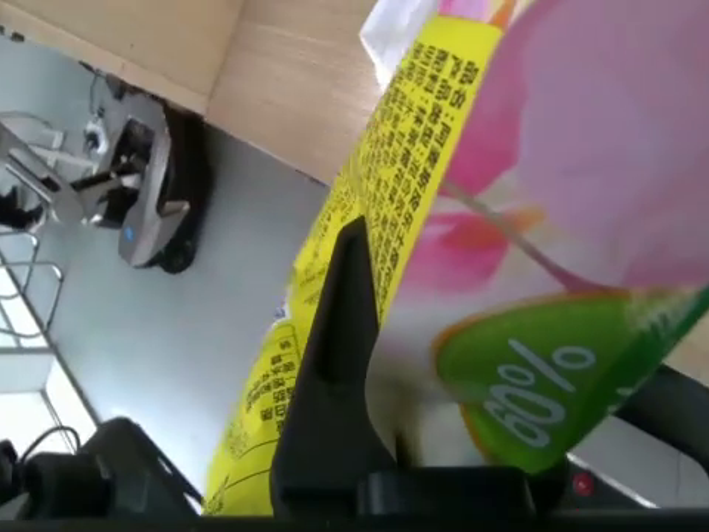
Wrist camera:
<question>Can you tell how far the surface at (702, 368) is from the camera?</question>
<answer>0.27 m</answer>
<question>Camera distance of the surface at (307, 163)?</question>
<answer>0.49 m</answer>
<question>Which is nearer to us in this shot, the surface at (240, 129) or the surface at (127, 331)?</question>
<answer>the surface at (240, 129)</answer>
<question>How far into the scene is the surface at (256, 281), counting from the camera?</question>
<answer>1.63 m</answer>
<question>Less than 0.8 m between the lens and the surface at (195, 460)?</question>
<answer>no</answer>
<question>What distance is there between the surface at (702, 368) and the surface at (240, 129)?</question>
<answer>0.50 m</answer>
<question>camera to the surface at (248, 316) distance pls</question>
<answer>1.63 m</answer>
